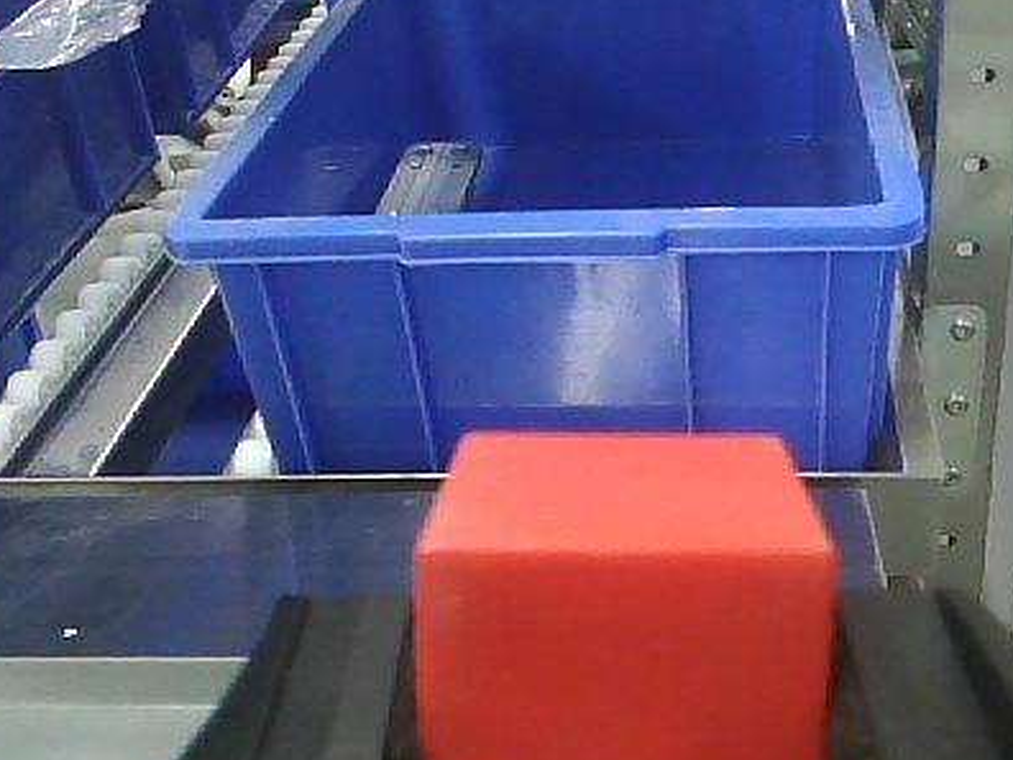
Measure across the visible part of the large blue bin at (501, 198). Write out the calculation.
Physical size ≈ 34.4 cm
Opposite edges: (187, 200), (921, 196)
Size in pixels = sqrt((921 - 187)^2 + (200 - 196)^2) = 734 px
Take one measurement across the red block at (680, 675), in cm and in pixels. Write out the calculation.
Physical size ≈ 3.2 cm
Opposite edges: (414, 673), (826, 677)
Size in pixels = sqrt((826 - 414)^2 + (677 - 673)^2) = 412 px
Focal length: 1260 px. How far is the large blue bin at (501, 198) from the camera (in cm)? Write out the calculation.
Depth = focal length * physical size / size in pixels = 1260 * 34.4 / 734 = 59.1 cm
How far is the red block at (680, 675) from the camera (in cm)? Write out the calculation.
Depth = focal length * physical size / size in pixels = 1260 * 3.2 / 412 = 9.8 cm
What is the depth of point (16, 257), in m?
0.860
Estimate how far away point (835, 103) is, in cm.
82.8
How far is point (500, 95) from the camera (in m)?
0.984
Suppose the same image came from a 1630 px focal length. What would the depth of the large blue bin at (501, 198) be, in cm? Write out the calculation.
Depth = focal length * physical size / size in pixels = 1630 * 34.4 / 734 = 76.4 cm
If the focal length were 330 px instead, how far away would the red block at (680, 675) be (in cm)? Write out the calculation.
Depth = focal length * physical size / size in pixels = 330 * 3.2 / 412 = 2.6 cm
